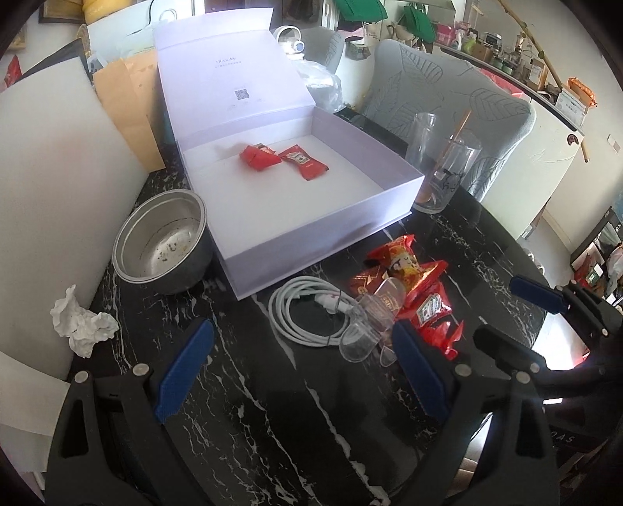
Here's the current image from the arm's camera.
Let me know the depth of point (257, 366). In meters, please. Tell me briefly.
The estimated depth of point (257, 366) from the camera is 0.168 meters.
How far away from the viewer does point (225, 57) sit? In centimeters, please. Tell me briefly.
Point (225, 57) is at a depth of 28.7 centimeters.
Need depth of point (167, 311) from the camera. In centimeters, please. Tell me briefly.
Along the camera's viewing axis, point (167, 311) is 18.9 centimeters out.
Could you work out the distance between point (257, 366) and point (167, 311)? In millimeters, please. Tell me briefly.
The real-world distance between point (257, 366) and point (167, 311) is approximately 97 millimeters.
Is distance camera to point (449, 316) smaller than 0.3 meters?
Yes
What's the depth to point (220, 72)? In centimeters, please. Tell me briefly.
The range from the camera to point (220, 72) is 28.3 centimeters.
